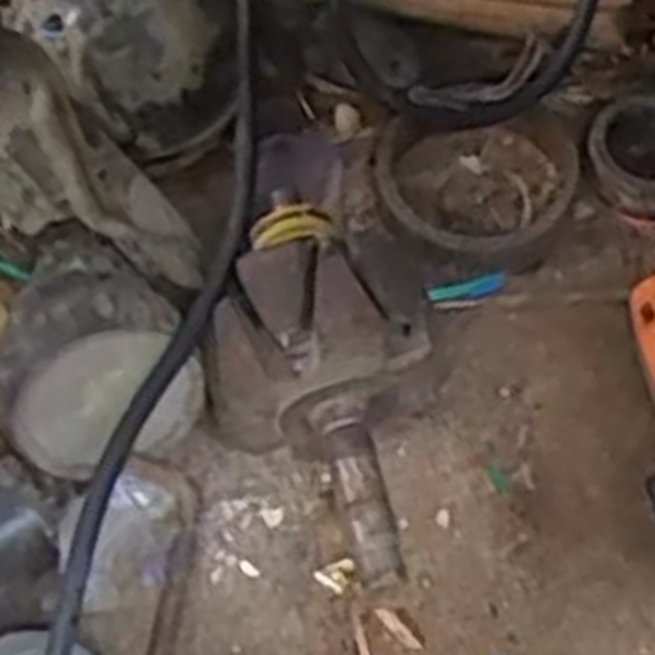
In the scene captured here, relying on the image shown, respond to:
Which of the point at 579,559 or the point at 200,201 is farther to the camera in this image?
the point at 200,201

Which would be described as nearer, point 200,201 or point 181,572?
point 181,572

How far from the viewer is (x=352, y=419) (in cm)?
44.5

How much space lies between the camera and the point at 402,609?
46.1 cm

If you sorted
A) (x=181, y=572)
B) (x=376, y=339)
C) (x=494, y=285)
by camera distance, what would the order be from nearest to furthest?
(x=376, y=339)
(x=181, y=572)
(x=494, y=285)

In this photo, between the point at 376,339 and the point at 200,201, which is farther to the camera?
the point at 200,201

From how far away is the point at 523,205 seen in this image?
536mm

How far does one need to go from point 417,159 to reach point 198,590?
0.646 ft

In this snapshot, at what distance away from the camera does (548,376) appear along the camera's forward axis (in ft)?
1.637

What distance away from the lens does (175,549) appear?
1.550 ft

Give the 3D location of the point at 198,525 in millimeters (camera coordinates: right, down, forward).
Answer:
(-45, 69, 473)

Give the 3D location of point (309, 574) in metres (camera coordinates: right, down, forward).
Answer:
(-0.006, 0.086, 0.470)

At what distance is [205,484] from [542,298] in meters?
0.146

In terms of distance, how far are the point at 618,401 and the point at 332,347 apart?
0.133 meters

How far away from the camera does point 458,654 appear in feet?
1.490

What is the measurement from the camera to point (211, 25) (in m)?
0.483

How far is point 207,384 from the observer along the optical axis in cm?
47.2

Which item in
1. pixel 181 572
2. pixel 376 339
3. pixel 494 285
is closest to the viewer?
pixel 376 339

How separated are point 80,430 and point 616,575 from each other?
19.3 cm

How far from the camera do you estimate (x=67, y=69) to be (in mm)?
482

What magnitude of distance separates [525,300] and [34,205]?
0.185 metres

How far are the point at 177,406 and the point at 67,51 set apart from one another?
13.0 centimetres

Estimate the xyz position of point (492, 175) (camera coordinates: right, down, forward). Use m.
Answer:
(0.067, -0.061, 0.538)
